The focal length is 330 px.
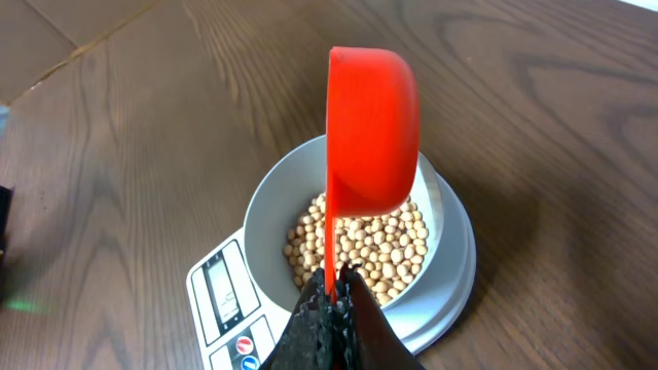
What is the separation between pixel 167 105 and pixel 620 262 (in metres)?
0.538

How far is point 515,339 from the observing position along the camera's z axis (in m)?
0.201

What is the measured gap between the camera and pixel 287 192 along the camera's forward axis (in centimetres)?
23.5

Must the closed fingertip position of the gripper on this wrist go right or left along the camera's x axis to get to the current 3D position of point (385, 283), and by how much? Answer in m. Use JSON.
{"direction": "right", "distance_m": 0.035}

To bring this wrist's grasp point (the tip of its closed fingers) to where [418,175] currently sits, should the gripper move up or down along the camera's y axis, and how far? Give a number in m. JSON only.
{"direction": "up", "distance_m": 0.040}

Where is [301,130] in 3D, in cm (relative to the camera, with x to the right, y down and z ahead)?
(-2.6, -5.8, 36.5)

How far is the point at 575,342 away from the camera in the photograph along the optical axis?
19.0 cm

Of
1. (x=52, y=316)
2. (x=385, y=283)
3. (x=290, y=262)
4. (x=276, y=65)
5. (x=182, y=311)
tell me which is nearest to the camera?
(x=385, y=283)

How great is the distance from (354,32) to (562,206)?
31.5cm

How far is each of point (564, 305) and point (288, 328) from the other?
206 mm

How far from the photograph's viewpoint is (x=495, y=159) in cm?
26.7

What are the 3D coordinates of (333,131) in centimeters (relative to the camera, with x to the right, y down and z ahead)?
(0.2, -1.5, 9.8)

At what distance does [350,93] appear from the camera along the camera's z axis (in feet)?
0.330

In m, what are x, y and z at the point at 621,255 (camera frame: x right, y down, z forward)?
(0.183, 0.045, 0.204)

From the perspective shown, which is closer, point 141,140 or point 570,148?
point 570,148

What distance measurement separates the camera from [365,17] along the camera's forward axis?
17.09 inches

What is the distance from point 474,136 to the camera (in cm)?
28.5

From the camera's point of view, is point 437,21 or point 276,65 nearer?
point 437,21

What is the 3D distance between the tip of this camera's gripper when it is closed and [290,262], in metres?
0.135

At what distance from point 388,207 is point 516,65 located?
279 millimetres

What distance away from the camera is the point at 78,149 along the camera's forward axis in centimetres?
52.8

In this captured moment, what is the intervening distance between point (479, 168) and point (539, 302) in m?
0.107

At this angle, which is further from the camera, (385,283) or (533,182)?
(533,182)

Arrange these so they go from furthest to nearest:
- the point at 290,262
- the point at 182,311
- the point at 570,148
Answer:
the point at 182,311, the point at 570,148, the point at 290,262

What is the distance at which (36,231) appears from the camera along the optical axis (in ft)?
1.475

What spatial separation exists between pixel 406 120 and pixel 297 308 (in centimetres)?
6.2

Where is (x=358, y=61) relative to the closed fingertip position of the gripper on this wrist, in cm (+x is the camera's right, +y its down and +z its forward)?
(1.1, -7.4, 1.3)
